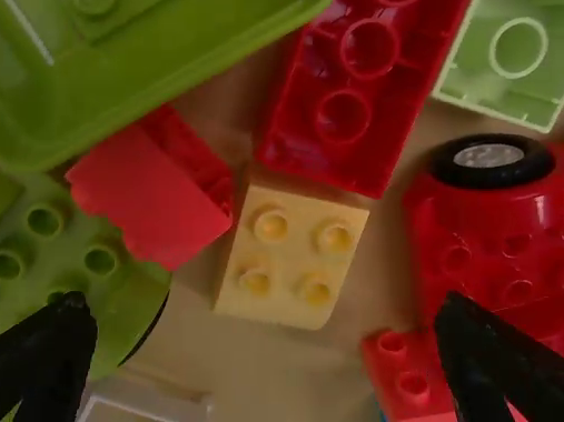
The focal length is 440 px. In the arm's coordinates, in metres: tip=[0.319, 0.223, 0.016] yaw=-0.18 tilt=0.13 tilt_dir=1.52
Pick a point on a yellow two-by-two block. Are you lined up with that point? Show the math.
Yellow two-by-two block: pixel (290, 258)
Spot straight below the gripper: (263, 259)
Error right in the image ~ 0.007 m
Error up in the image ~ 0.000 m
Image right, in the arm's axes = (cos(yaw), sin(yaw)) = (cos(-0.18), sin(-0.18)) = (0.984, -0.179)
Image up, in the arm's axes = (-sin(yaw), cos(yaw)) = (0.179, 0.984)
Move = error right * image right + error up * image up = 0.007 * (0.984, -0.179) + 0.000 * (0.179, 0.984) = (0.007, -0.001) m
New position = tip + move = (0.319, 0.223) + (0.007, -0.001) = (0.326, 0.222) m
Distance to move = sqrt(0.007**2 + (-0.001)**2) = 0.007 m
Lined up (within 0.02 m)? 0.007 < 0.02, so yes
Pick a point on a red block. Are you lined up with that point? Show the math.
Red block: pixel (362, 57)
Spot straight below the gripper: (263, 259)
Error right in the image ~ 0.023 m
Error up in the image ~ 0.054 m
Image right, in the arm's axes = (cos(yaw), sin(yaw)) = (cos(-0.18), sin(-0.18)) = (0.984, -0.179)
Image up, in the arm's axes = (-sin(yaw), cos(yaw)) = (0.179, 0.984)
Move = error right * image right + error up * image up = 0.023 * (0.984, -0.179) + 0.054 * (0.179, 0.984) = (0.032, 0.049) m
New position = tip + move = (0.319, 0.223) + (0.032, 0.049) = (0.351, 0.272) m
Distance to move = sqrt(0.032**2 + 0.049**2) = 0.059 m
Lined up (within 0.02 m)? 0.059 >= 0.02, so no
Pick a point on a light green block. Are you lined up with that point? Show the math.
Light green block: pixel (517, 44)
Spot straight below the gripper: (263, 259)
Error right in the image ~ 0.059 m
Error up in the image ~ 0.056 m
Image right, in the arm's axes = (cos(yaw), sin(yaw)) = (cos(-0.18), sin(-0.18)) = (0.984, -0.179)
Image up, in the arm's axes = (-sin(yaw), cos(yaw)) = (0.179, 0.984)
Move = error right * image right + error up * image up = 0.059 * (0.984, -0.179) + 0.056 * (0.179, 0.984) = (0.068, 0.045) m
New position = tip + move = (0.319, 0.223) + (0.068, 0.045) = (0.387, 0.268) m
Distance to move = sqrt(0.068**2 + 0.045**2) = 0.082 m
Lined up (within 0.02 m)? 0.082 >= 0.02, so no
